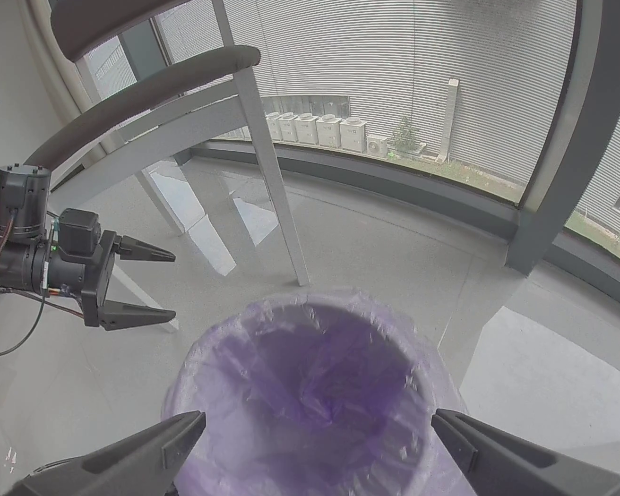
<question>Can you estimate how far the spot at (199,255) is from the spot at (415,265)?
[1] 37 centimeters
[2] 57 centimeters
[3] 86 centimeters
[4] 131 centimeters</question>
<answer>[2]</answer>
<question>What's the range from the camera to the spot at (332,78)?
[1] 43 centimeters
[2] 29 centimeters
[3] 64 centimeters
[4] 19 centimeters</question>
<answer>[3]</answer>
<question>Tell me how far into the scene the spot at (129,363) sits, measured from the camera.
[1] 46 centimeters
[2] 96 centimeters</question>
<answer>[1]</answer>
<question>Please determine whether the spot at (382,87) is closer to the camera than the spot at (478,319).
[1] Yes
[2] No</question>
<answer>[2]</answer>
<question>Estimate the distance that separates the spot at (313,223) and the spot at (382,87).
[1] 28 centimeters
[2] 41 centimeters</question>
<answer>[2]</answer>
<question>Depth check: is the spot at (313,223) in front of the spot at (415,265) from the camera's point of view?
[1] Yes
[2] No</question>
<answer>[2]</answer>
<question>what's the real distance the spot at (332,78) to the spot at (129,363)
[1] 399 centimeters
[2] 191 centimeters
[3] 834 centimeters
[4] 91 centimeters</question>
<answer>[4]</answer>
